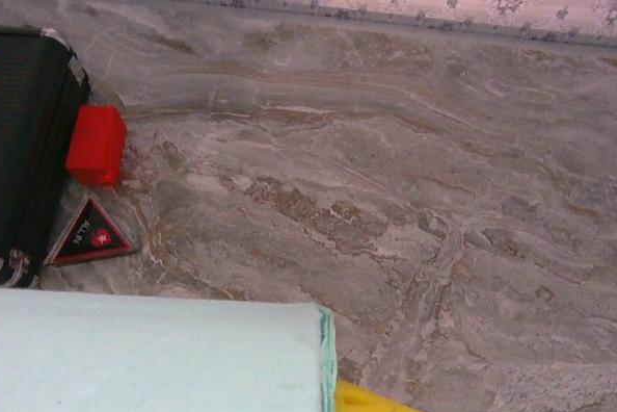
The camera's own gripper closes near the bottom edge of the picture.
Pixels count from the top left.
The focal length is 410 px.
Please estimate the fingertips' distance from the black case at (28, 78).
332mm
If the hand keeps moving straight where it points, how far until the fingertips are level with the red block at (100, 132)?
268mm
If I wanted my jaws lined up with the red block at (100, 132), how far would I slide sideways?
165mm to the left
